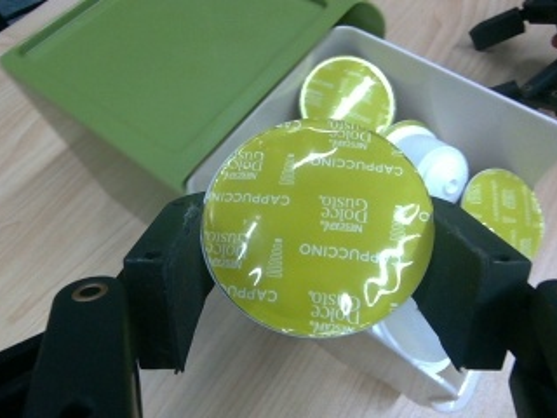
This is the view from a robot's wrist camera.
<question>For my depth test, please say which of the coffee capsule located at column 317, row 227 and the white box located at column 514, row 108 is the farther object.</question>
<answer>The white box</answer>
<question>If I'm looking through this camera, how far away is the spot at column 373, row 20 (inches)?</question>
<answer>About 7.8 in</answer>
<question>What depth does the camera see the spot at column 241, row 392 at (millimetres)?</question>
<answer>About 229 mm</answer>
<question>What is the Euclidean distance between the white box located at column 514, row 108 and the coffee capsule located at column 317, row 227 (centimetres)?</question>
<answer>About 15.3 cm</answer>
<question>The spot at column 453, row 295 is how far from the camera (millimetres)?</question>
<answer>About 79 mm</answer>
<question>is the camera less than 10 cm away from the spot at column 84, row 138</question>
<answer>No</answer>
